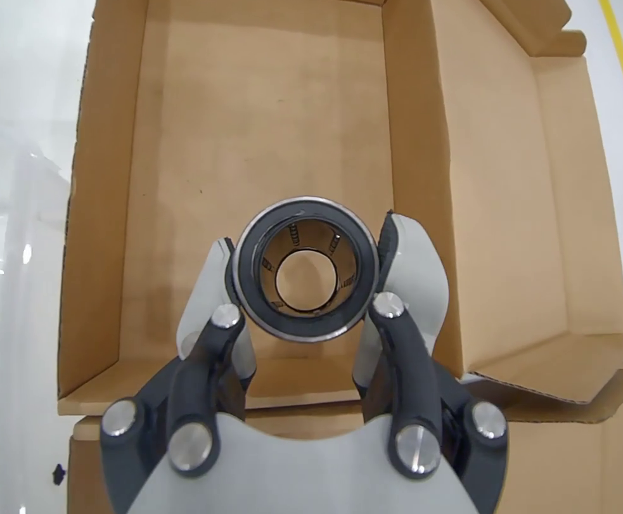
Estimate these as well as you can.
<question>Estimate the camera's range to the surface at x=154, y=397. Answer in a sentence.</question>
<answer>It's roughly 7.8cm from the lens.</answer>
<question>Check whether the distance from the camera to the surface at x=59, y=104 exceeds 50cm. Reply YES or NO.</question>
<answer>NO</answer>
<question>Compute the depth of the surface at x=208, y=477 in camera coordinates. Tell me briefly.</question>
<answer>About 5.6cm.</answer>
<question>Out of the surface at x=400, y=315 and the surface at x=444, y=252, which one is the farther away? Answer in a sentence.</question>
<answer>It's the surface at x=444, y=252.</answer>
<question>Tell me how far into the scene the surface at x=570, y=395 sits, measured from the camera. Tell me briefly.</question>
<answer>Maybe 15.4cm.</answer>
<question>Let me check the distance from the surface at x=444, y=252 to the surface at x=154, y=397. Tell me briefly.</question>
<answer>Looks like 16.8cm.</answer>
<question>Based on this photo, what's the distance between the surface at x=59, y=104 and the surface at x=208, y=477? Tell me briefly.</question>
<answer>~28.2cm</answer>
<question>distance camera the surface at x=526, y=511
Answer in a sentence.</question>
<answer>It's 19.0cm away.</answer>
